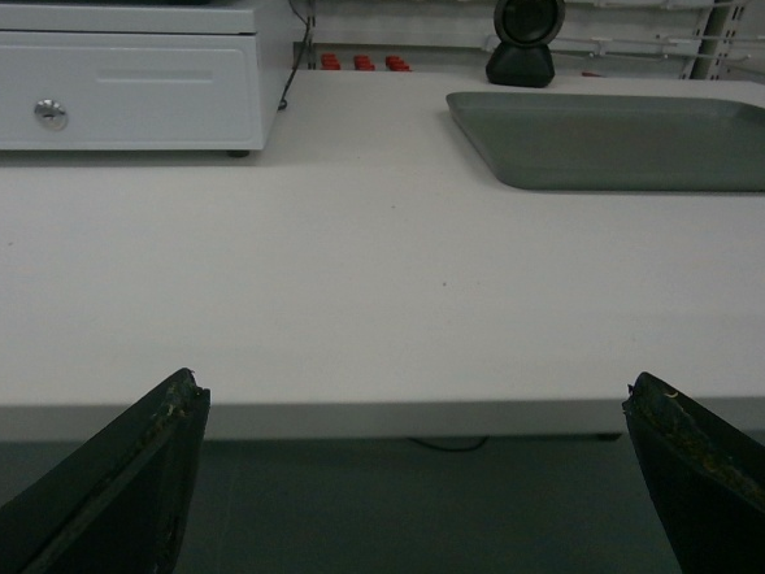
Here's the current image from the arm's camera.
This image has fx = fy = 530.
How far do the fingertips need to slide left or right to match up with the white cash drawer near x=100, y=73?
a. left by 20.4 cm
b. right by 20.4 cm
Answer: a.
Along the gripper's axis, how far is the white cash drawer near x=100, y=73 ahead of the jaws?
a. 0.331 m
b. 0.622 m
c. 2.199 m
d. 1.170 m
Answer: a.
